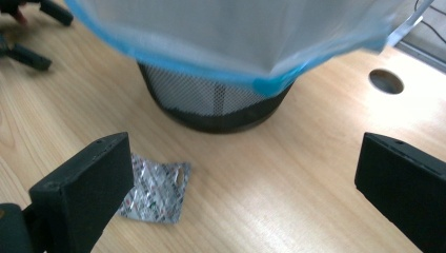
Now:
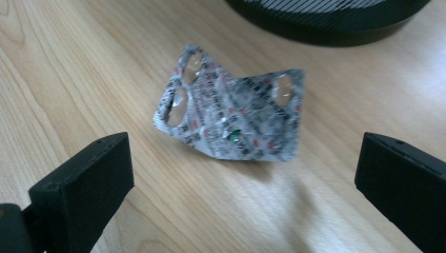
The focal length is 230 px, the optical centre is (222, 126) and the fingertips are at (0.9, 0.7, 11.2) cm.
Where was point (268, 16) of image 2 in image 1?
[180, 117]
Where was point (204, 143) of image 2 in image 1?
[134, 212]
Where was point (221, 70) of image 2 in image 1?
[147, 161]
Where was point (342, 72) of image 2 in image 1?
[227, 152]
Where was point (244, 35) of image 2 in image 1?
[167, 129]
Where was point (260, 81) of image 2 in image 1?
[169, 168]
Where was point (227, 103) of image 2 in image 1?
[151, 183]
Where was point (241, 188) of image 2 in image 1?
[157, 237]
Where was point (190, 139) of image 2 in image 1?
[125, 212]
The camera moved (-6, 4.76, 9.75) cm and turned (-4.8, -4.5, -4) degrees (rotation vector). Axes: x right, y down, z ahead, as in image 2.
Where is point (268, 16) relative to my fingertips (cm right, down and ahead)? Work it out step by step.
In image 1: (180, 117)
Lens distortion: small
With the camera's turn undone = (180, 117) rotated by (4.8, 4.5, 4) degrees = (200, 96)
Shift in y = 96 - 16 = 80 px
Pixels from centre = 96 - 126 = -30 px
Depth = (focal length * move down - pixels from centre * move ahead) / shift = (230 * 4.76 - (-30) * 9.75) / 80 = (1094.8 - (-292.5)) / 80 = 1387.3 / 80 = 17.3 cm
Right of the camera = (x - centre x) * depth / focal length = (268 - 222) * 17.3 / 230 = 3.5 cm
Down from the camera = (y - centre y) * depth / focal length = (16 - 126) * 17.3 / 230 = -8.3 cm
From the fingertips = (right, down, depth) - fingertips = (3.5, -8.3, 17.3) - (0.9, 0.7, 11.2) = (2.6, -9.0, 6.1) cm
Between the fingers? no
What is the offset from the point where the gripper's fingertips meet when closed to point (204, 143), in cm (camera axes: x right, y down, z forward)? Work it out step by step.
In image 1: (134, 212)
Lens distortion: small
With the camera's turn undone = (134, 212) rotated by (4.8, 4.5, 4) degrees = (151, 183)
Shift in x = 151 - 204 = -53 px
Pixels from centre = 151 - 222 = -71 px
Depth = (focal length * move right - pixels from centre * move ahead) / shift = (230 * (-6) - (-71) * 9.75) / (-53) = (-1380 - (-692.25)) / (-53) = -687.75 / (-53) = 13.0 cm
Right of the camera = (x - centre x) * depth / focal length = (204 - 222) * 13.0 / 230 = -1.0 cm
Down from the camera = (y - centre y) * depth / focal length = (143 - 126) * 13.0 / 230 = 1.0 cm
From the fingertips = (right, down, depth) - fingertips = (-1.0, 1.0, 13.0) - (0.9, 0.7, 11.2) = (-1.9, 0.3, 1.8) cm
Between the fingers? no
